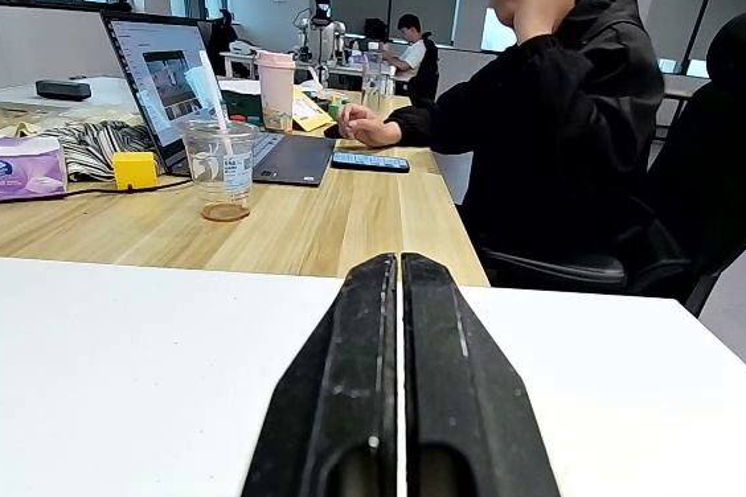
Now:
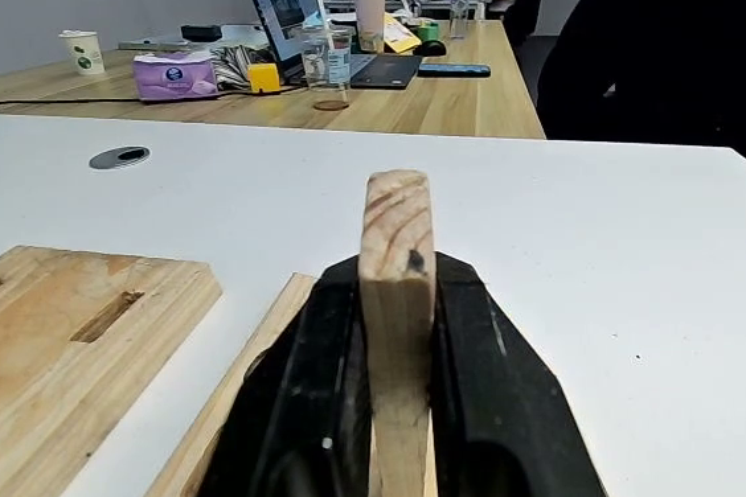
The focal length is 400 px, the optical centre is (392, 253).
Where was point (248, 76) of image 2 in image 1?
[113, 165]
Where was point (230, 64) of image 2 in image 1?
[90, 147]
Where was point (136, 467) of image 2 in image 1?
out of view
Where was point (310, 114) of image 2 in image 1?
[195, 228]
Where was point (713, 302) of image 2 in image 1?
out of view
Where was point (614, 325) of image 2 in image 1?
out of view
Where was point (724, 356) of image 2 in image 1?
out of view
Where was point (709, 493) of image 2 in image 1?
out of view
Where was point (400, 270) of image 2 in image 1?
moved
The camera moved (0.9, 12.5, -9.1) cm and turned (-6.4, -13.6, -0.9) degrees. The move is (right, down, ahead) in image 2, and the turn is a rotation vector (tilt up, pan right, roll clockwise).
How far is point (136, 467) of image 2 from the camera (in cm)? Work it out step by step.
In image 1: out of view, so can't triangulate
Estimated depth ≈ 16.3 cm
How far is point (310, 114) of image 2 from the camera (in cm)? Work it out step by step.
In image 1: (195, 228)
Lens distortion: small
With the camera's turn undone = (195, 228) rotated by (6.4, 13.6, 0.9) degrees = (301, 184)
Shift in y = 184 − 114 = 70 px
Pixels from centre = 184 − 253 = -69 px
Depth = (focal length × move down − pixels from centre × move ahead) ÷ shift = (400 × 12.5 − (-69) × (-9.1)) ÷ 70 = (5000 − 627.9) ÷ 70 = 4372.1 ÷ 70 = 62.5 cm
